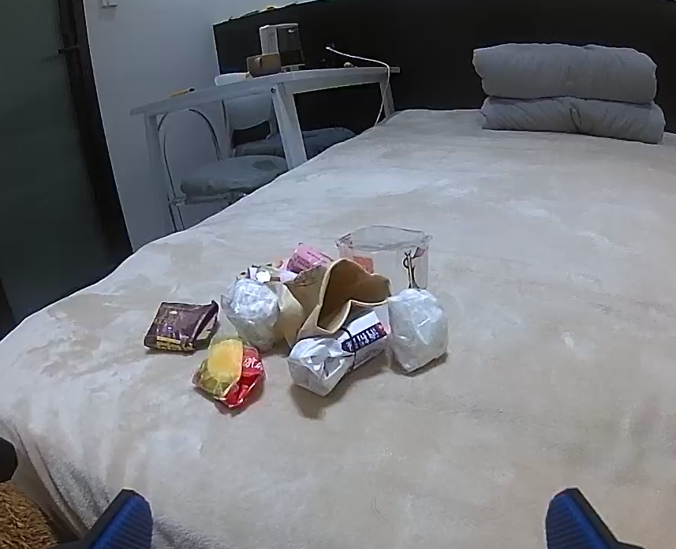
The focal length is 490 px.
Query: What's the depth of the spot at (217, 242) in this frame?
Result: 0.612 m
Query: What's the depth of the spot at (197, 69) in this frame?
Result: 2.168 m
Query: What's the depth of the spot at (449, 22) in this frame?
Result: 1.804 m
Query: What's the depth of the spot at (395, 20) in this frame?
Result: 1.890 m
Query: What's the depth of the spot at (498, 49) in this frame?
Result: 1.451 m
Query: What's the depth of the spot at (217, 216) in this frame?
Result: 0.834 m
